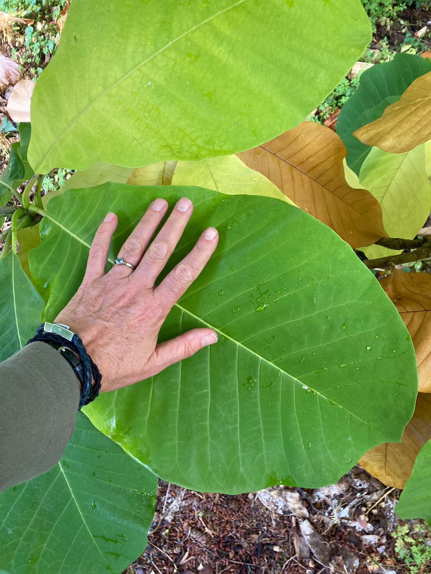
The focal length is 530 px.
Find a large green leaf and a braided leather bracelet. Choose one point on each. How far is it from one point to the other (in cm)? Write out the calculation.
Large green leaf: pixel (265, 353), depth ~ 47.9 cm
Braided leather bracelet: pixel (65, 350), depth ~ 49.9 cm
Gap in the image plane ~ 18.8 cm
Depth gap = 49.9 - 47.9 = 2.0 cm
Straight-line distance = sqrt(gap in the image plane**2 + depth gap**2) = sqrt(18.8**2 + 2.0**2) = 18.9 cm
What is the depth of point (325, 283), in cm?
46.3
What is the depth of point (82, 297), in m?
0.53
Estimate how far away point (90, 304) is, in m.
0.53
